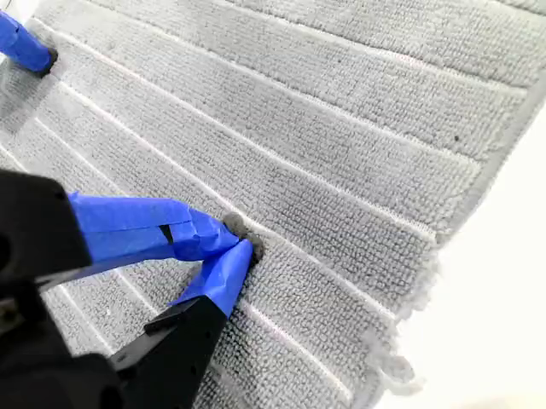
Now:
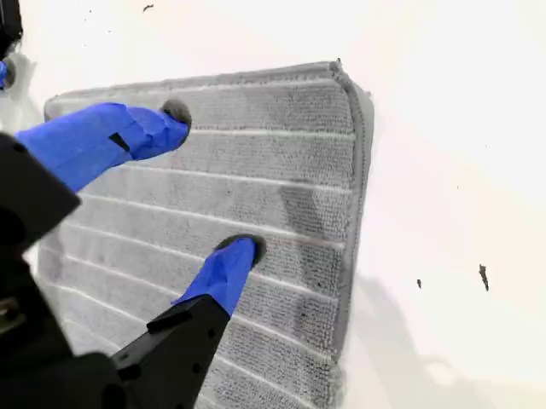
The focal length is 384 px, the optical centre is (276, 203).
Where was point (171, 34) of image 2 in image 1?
out of view
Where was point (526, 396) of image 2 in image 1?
[312, 377]
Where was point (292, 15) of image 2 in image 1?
out of view
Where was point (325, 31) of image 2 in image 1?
out of view
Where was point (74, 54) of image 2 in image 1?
out of view
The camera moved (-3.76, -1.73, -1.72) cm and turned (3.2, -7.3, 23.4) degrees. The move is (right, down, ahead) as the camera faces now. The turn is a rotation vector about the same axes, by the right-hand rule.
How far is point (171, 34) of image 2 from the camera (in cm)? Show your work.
Same point in image 1: out of view, so can't triangulate
Depth by eye ≈ 24.2 cm
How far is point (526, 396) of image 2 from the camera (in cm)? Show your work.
Same point in image 1: (312, 377)
Lens distortion: small
Corrected for the turn = (312, 377) rotated by (-3.2, 7.3, -23.4) degrees = (438, 368)
Disparity in x = 438 − 526 = -88 px
Pixels from centre = 438 − 276 = 162 px
Depth = (focal length × move right − pixels from centre × move ahead) / disparity = (384 × (-3.76) − 162 × (-1.72)) / (-88) = (-1443.84 − (-278.64)) / (-88) = -1165.2 / (-88) = 13.2 cm
